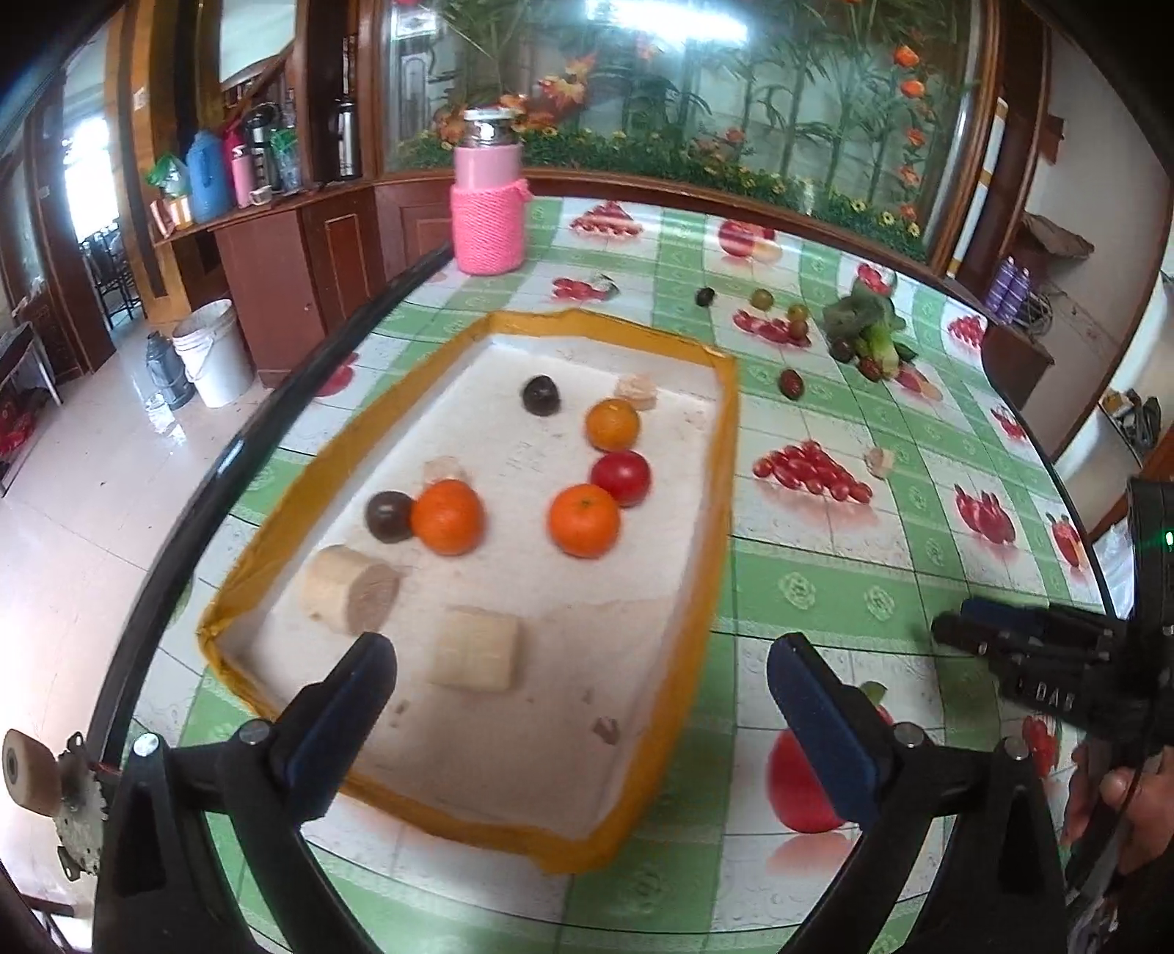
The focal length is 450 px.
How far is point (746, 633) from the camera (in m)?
0.200
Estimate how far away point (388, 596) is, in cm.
19.0
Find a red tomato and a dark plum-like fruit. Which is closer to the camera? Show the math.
Red tomato: at (621, 472), depth ≈ 22.5 cm
Dark plum-like fruit: at (389, 511), depth ≈ 20.3 cm
Comparison: 20.3 < 22.5
Closer: dark plum-like fruit
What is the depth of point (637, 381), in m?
0.292
